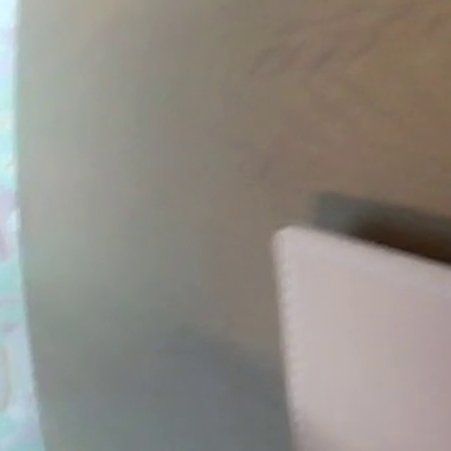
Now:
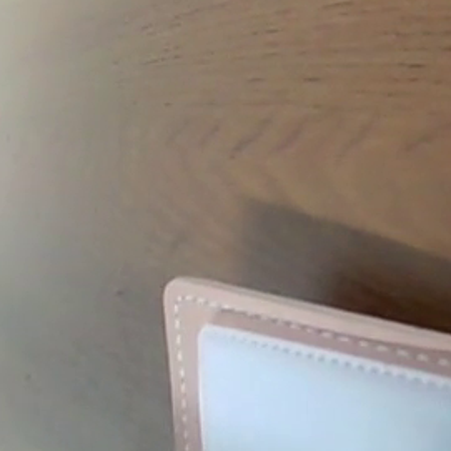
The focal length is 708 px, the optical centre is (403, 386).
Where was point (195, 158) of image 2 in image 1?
[276, 87]
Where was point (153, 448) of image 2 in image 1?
[247, 389]
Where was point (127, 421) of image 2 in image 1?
[220, 367]
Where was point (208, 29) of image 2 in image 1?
out of view
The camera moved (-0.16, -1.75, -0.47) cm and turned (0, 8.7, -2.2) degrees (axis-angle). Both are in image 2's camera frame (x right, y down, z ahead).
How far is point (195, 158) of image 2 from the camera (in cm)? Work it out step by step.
Match in image 1: (276, 87)
Lens distortion: too large to triangulate
Depth ≈ 13.8 cm
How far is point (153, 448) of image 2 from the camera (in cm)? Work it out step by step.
Match in image 1: (247, 389)
Lens distortion: too large to triangulate
Depth ≈ 17.5 cm
